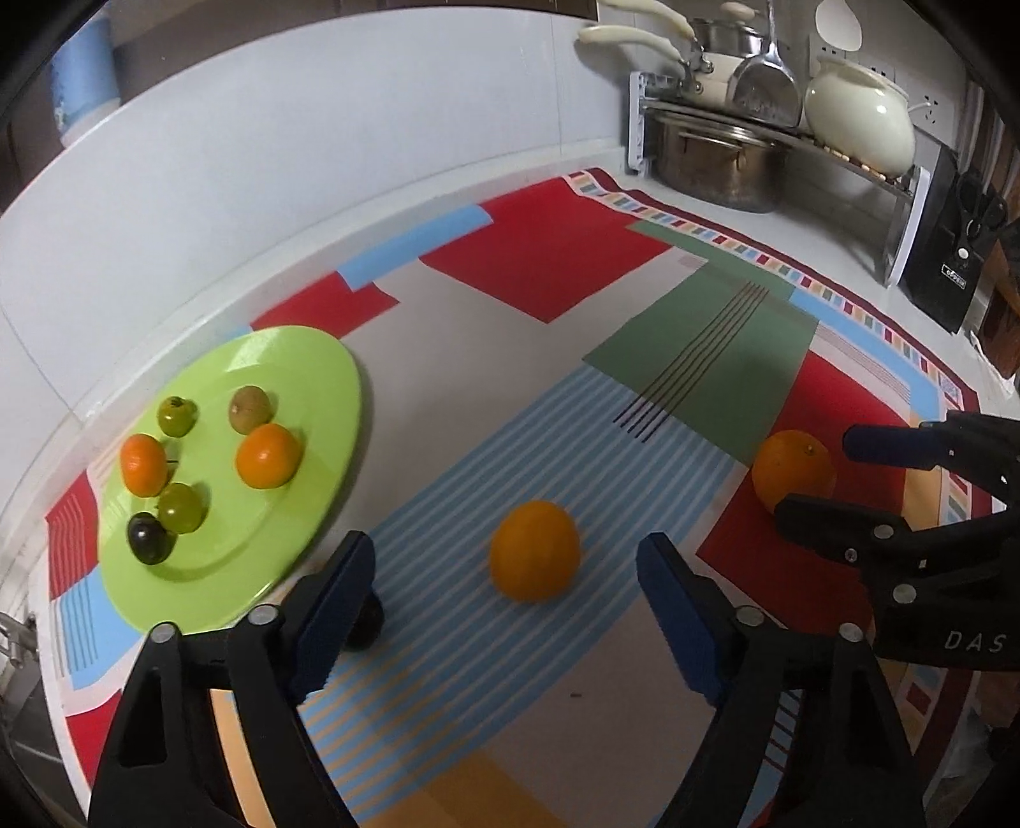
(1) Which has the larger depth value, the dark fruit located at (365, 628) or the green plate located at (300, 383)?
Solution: green plate
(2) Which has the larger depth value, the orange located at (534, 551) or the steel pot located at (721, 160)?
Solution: steel pot
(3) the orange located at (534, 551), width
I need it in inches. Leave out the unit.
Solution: 1.3
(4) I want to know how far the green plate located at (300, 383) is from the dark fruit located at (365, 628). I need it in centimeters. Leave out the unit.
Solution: 15.3
